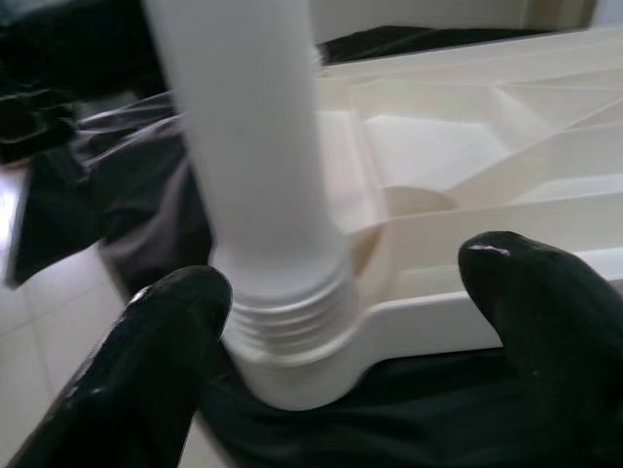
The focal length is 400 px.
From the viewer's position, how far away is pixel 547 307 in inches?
2.73

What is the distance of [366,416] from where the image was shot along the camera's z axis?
0.124 metres

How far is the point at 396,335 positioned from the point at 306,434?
0.139 ft

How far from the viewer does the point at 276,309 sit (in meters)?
0.120

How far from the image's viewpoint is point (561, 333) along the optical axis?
67 mm

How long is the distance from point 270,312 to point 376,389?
0.143 ft

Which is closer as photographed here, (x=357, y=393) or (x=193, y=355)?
(x=193, y=355)

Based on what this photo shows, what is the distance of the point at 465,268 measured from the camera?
99 millimetres

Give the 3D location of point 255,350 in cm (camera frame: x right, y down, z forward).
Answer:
(-1.8, 3.9, 12.6)

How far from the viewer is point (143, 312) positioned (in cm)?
7.1

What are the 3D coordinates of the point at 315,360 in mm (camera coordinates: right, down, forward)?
(1, 42, 126)

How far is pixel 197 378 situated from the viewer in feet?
0.260

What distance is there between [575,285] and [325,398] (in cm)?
9.0

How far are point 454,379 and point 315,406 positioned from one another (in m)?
0.046

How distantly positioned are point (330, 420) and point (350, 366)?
1.8cm

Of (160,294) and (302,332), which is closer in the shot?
(160,294)

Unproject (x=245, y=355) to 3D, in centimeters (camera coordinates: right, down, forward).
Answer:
(-2.1, 4.1, 12.7)

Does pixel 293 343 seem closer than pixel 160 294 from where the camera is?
No

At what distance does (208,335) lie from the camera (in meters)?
0.086

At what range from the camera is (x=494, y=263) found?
0.285 feet

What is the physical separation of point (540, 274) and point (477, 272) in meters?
0.022
